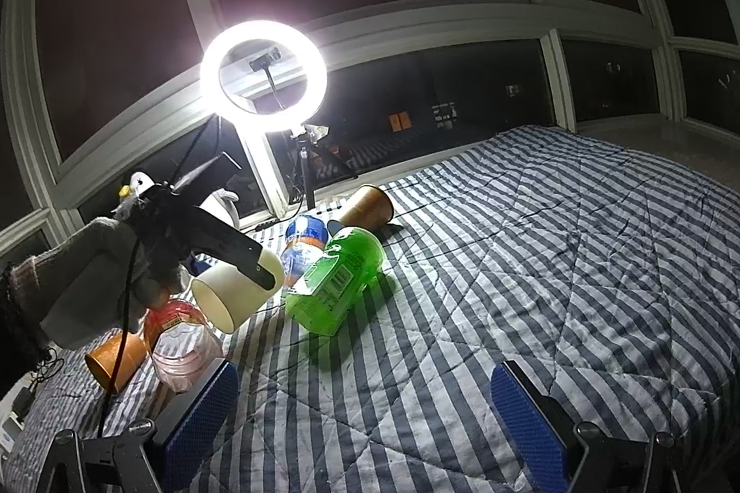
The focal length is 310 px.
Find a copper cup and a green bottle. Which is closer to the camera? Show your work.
Copper cup: at (368, 209), depth ≈ 46.2 cm
Green bottle: at (320, 299), depth ≈ 28.9 cm
Compare the depths: 28.9 < 46.2
Closer: green bottle
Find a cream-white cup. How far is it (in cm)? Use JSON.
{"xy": [227, 296], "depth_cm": 30.6}
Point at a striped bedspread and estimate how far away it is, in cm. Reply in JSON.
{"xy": [603, 266], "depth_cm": 25.6}
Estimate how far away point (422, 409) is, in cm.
21.0
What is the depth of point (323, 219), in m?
0.620
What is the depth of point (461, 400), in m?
0.205
